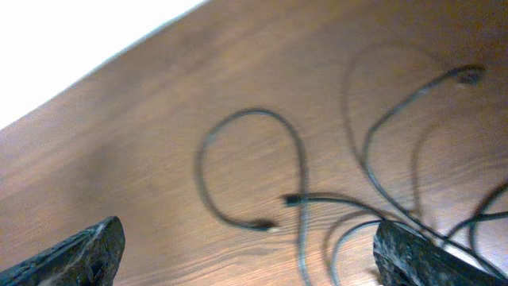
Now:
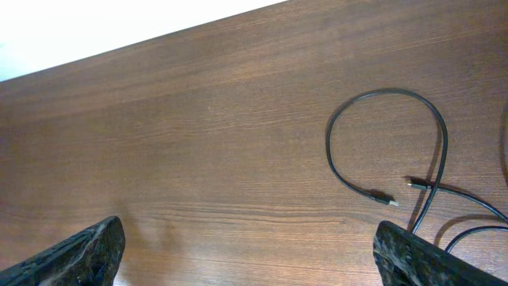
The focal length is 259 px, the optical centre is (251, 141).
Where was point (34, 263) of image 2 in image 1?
on the gripper
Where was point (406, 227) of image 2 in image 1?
[295, 248]
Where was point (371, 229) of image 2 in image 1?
[268, 261]
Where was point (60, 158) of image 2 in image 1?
out of view
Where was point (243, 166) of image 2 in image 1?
[131, 234]
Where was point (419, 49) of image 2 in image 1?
[255, 65]
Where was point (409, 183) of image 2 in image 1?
[285, 202]
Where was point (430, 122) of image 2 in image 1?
[285, 134]
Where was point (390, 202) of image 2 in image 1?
[274, 228]
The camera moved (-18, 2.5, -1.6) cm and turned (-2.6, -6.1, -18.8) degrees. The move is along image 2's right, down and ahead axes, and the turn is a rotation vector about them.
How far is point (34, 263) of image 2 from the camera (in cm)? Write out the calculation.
Same point in image 1: it moves with the camera, so can't triangulate
Depth ≈ 6.2 cm
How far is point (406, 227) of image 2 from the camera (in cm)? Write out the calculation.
Same point in image 1: (295, 248)
Lens distortion: small
Without the rotation = (295, 248) rotated by (2.6, 6.1, 18.8) degrees = (287, 249)
Disparity in x = 287 - 406 = -119 px
Pixels from centre = 287 - 251 = 36 px
Depth = (focal length × move right - pixels from centre × move ahead) / disparity = (259 × (-18) - 36 × (-1.6)) / (-119) = (-4662 - (-57.6)) / (-119) = -4604.4 / (-119) = 38.7 cm
